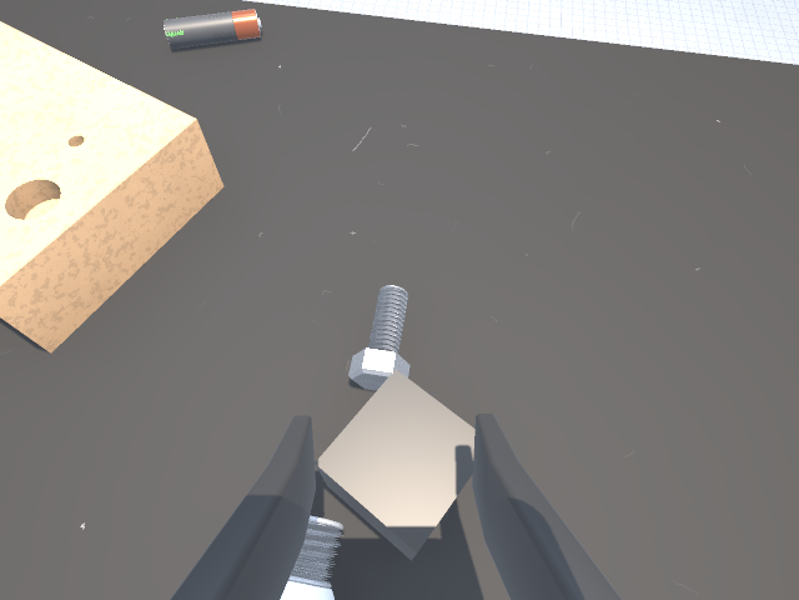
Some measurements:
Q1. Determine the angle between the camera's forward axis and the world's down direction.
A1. 30°

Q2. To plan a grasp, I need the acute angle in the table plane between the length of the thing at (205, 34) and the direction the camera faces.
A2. 74°

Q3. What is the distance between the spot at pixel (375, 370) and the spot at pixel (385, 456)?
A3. 4 cm

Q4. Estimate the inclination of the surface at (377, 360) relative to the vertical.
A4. 90°

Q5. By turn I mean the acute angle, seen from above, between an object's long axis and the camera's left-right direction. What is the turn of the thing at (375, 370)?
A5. 81°

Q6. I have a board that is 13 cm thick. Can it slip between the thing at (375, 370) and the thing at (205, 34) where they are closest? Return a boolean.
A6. true

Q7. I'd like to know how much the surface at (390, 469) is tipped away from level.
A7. 0°

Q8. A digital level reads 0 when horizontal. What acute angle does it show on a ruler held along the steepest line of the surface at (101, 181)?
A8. 0°

